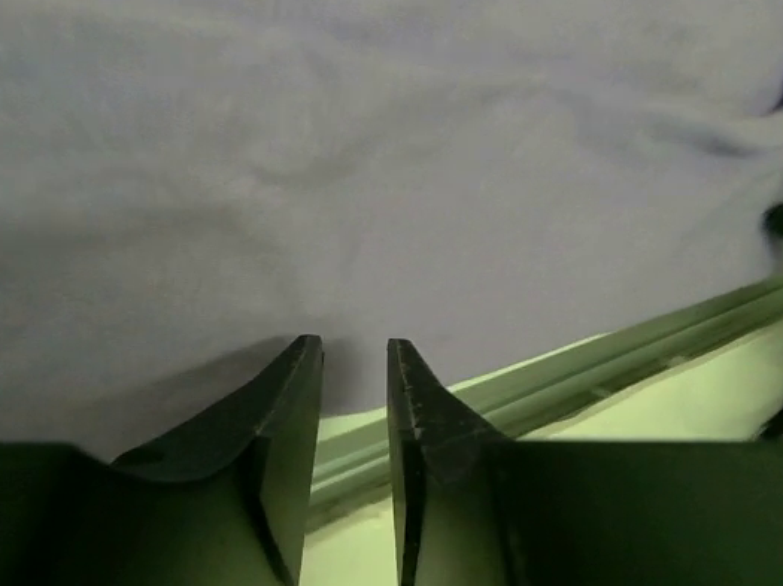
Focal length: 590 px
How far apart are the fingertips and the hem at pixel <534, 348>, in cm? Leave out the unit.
10.6
